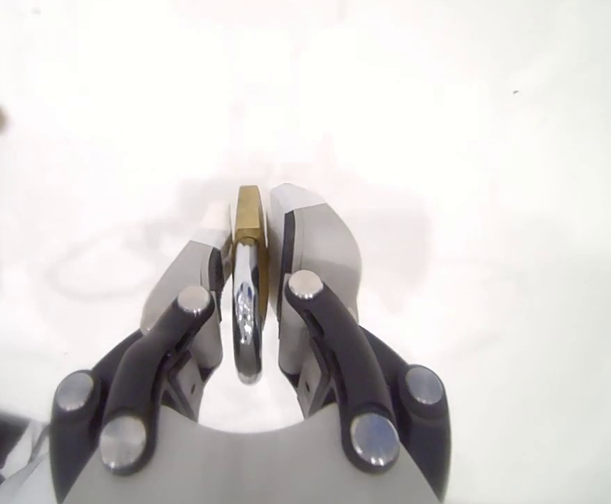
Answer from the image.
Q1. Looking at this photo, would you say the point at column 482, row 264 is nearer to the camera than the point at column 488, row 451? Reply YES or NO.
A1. YES

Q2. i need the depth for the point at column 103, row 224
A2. 16.1 cm

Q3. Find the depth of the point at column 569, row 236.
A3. 17.1 cm

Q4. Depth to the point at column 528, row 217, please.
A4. 16.6 cm

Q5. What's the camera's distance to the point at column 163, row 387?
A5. 7.0 cm

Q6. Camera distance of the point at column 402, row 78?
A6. 13.2 cm

